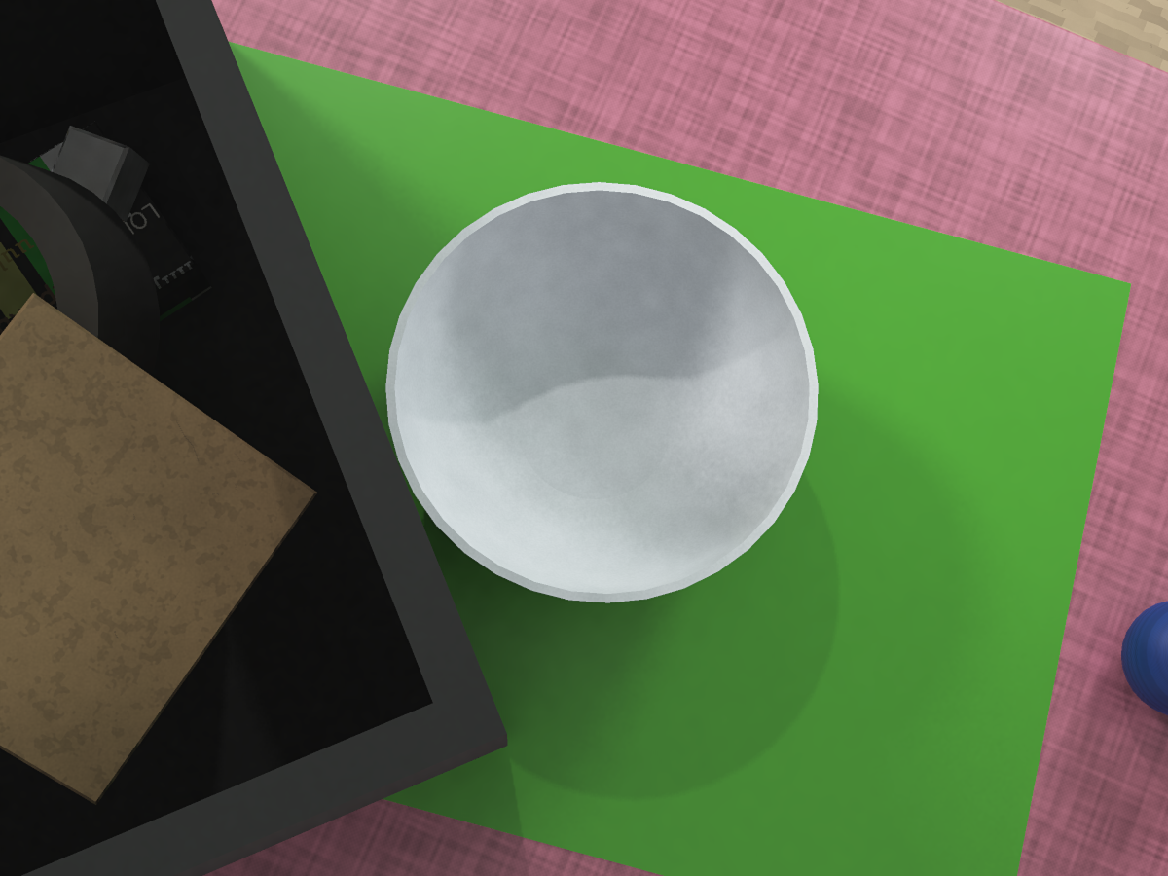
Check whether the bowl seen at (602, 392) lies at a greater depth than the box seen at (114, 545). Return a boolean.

true

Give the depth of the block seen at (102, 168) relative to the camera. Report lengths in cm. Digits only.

52.7

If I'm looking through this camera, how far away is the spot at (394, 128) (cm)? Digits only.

59.6

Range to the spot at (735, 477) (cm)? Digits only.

55.1

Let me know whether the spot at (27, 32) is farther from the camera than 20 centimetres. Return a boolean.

true

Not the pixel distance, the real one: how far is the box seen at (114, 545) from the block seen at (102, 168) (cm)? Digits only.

18.7

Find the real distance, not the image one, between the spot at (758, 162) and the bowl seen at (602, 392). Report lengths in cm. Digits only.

11.5

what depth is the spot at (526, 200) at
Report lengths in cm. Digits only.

52.7

